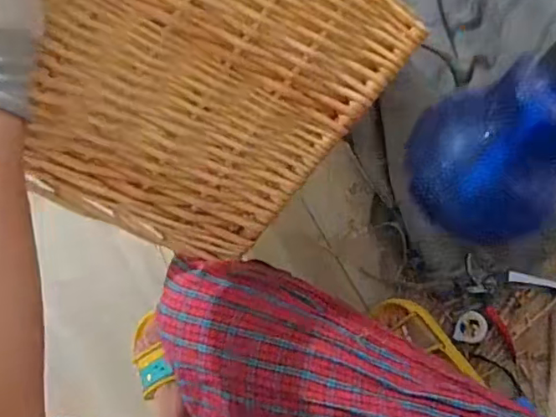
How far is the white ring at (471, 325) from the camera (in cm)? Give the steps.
Edges: (453, 327), (489, 327)
Physical size ≈ 5.9 cm
Size in pixels = 489 − 453 = 36 px
Focal length ≈ 550 px
Distance from the camera = focal length × physical size ÷ size in pixels = 550 × 5.9 ÷ 36 = 90.1 cm
